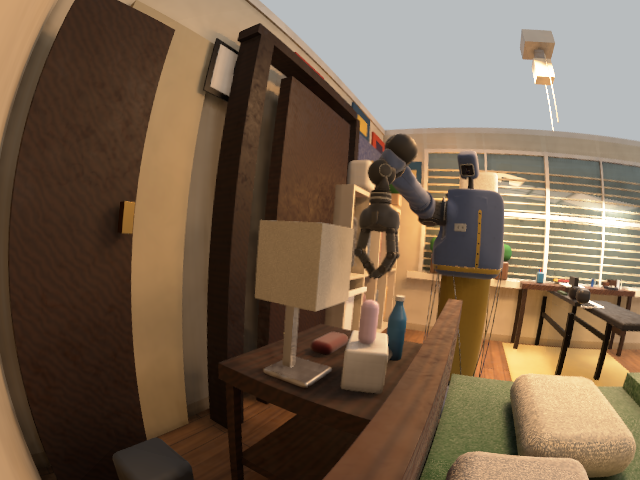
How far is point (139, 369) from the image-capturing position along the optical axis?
1111 mm

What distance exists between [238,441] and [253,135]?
135.7 cm

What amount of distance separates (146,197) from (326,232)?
877mm

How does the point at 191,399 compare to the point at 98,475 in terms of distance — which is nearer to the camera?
the point at 98,475

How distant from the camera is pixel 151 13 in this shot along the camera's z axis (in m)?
0.955

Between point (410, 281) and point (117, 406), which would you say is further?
point (410, 281)

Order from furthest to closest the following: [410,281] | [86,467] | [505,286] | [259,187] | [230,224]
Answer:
[410,281] → [505,286] → [259,187] → [230,224] → [86,467]

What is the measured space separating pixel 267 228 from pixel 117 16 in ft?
3.041

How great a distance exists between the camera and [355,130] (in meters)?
2.531

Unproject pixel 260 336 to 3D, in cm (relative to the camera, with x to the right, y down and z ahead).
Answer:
(-36.0, 58.4, 172.6)

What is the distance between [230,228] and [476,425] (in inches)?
51.30

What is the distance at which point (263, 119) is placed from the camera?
1.832 m

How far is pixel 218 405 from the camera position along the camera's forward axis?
139.5 centimetres

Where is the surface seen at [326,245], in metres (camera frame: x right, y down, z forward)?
(0.016, 0.014, 0.750)

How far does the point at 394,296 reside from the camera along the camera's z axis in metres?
3.833

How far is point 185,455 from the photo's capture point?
1071 millimetres

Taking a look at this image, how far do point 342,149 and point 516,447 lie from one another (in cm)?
227.1

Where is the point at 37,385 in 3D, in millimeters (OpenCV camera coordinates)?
(-851, 438, 535)

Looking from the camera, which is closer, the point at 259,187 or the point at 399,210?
the point at 259,187

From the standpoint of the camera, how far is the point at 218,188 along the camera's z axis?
1421mm

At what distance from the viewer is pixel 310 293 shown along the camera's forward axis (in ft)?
2.407

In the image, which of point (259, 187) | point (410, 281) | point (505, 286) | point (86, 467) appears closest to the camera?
point (86, 467)

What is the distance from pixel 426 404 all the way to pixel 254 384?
572mm
